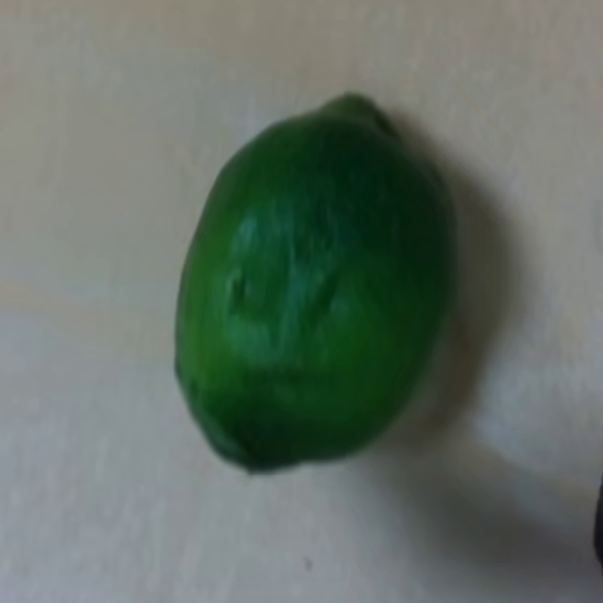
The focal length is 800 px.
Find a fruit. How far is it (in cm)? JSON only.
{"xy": [312, 284], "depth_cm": 15.9}
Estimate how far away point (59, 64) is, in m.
0.218
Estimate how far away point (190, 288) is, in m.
0.177
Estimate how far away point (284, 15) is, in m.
0.204
